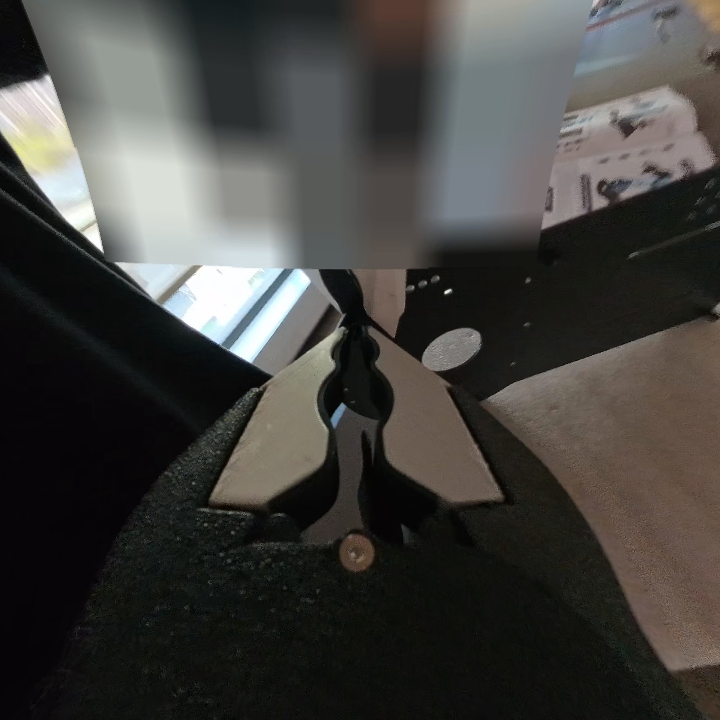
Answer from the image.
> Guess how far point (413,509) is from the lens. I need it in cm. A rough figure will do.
approximately 7 cm
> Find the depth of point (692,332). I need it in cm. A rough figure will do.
approximately 23 cm
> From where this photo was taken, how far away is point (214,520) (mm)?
approximately 60 mm
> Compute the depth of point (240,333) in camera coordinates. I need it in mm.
approximately 1952 mm
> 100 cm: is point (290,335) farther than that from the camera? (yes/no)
yes
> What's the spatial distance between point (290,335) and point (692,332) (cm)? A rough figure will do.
approximately 193 cm
